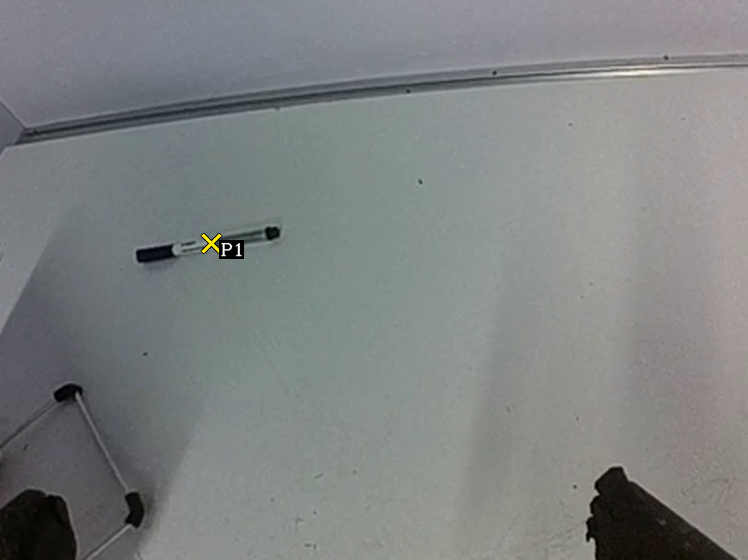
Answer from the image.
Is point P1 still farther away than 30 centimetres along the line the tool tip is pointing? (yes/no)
Yes
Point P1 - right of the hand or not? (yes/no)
No
